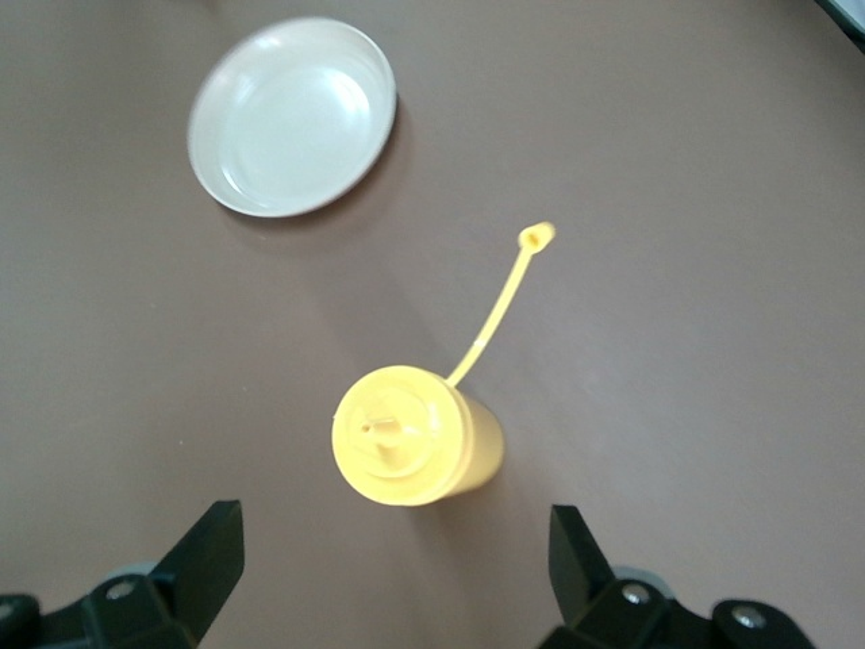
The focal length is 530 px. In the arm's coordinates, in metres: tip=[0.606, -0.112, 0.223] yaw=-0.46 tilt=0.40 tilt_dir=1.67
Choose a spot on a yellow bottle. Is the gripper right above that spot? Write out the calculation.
Yellow bottle: pixel (415, 442)
Going straight down, the gripper lands at: (443, 497)
Offset right in the image ≈ -0.009 m
Offset up in the image ≈ 0.023 m
Image right, in the arm's axes = (cos(yaw), sin(yaw)) = (cos(-0.46), sin(-0.46)) = (0.896, -0.444)
Image up, in the arm's axes = (-sin(yaw), cos(yaw)) = (0.444, 0.896)
Move = offset right * image right + offset up * image up = -0.009 * (0.896, -0.444) + 0.023 * (0.444, 0.896) = (0.002, 0.025) m
Target = tip + move = (0.606, -0.112) + (0.002, 0.025) = (0.608, -0.087) m
Distance to move = sqrt(0.002^2 + 0.025^2) = 0.025 m
Lined up (within 0.02 m)? 0.025 >= 0.02, so no
